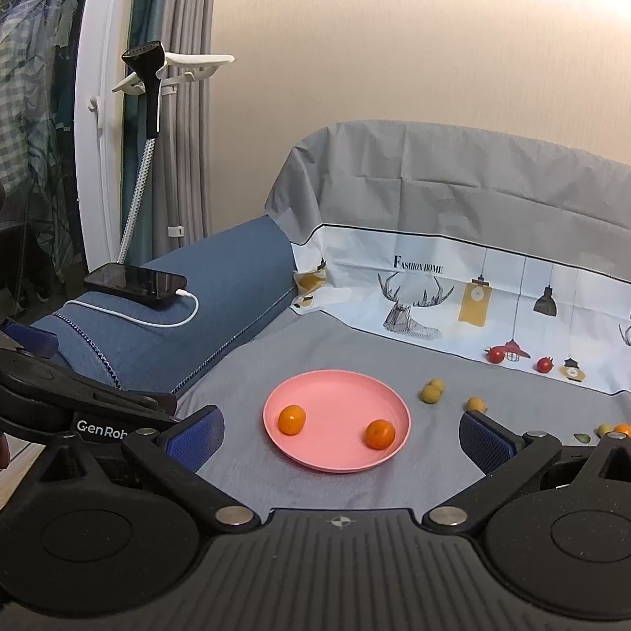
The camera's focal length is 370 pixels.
Prompt: If a horizontal line swept down the image from its top edge, which would it touch first, the black phone or the round mandarin @ (292,415)?
Response: the black phone

Prompt: Would the test x > width / 2 evaluate to true for the black phone?
Response: no

Prompt: Which direction, right or left as seen by the camera, moves the black phone horizontally farther from the round mandarin @ (292,415)?
Response: left

Prompt: With a gradient filter shading the lower part of the frame, which of the round mandarin @ (292,415) or the black phone receives heavier shading?
Response: the round mandarin

